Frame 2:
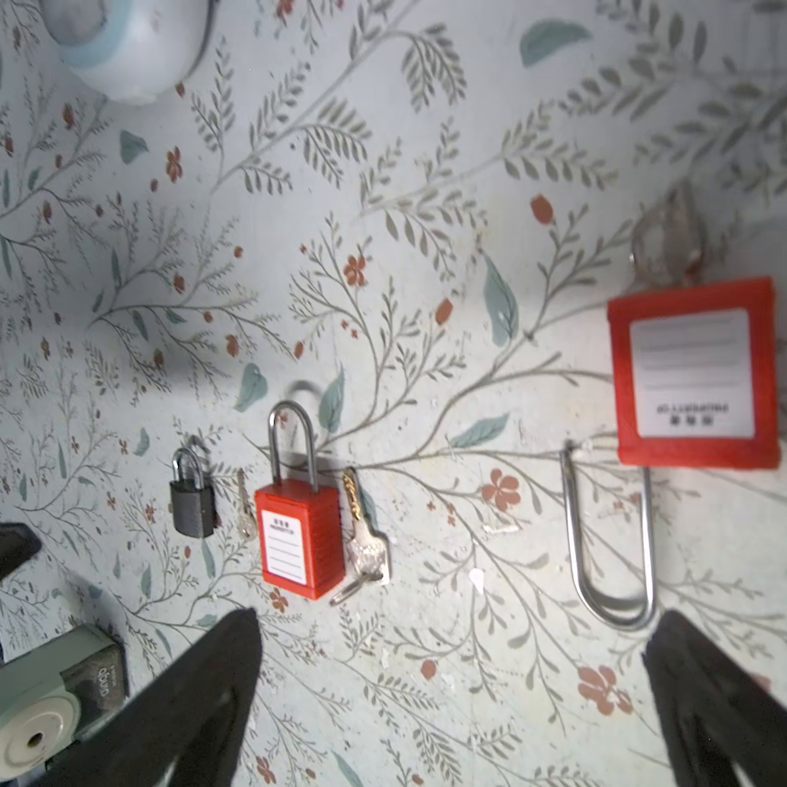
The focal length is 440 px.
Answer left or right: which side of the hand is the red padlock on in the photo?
Right
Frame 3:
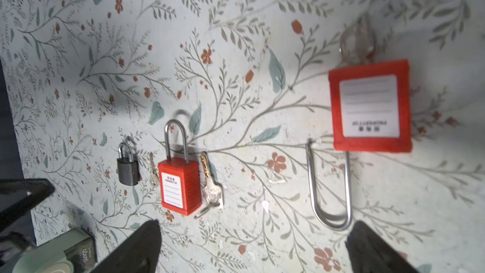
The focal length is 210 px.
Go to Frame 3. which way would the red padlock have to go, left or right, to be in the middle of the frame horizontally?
Left
